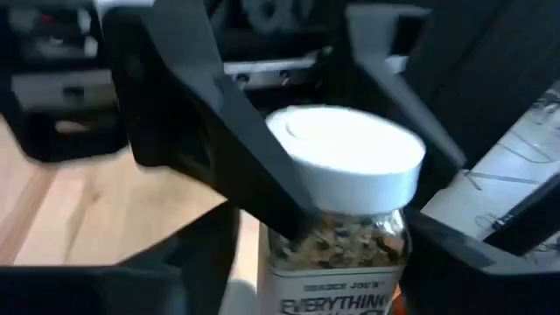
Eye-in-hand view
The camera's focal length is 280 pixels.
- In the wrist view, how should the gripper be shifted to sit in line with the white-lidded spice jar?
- Right 0.3 cm, then down 0.3 cm.
